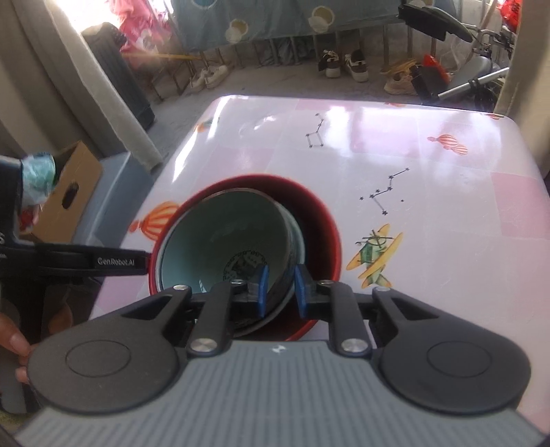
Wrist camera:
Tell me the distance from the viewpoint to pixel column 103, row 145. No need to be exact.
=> 100cm.
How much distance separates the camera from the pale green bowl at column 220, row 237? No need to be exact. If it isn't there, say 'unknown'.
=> 20cm.
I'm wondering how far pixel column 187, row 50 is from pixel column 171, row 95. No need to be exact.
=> 41cm.
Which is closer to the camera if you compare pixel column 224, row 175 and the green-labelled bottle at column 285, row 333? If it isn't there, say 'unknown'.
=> unknown
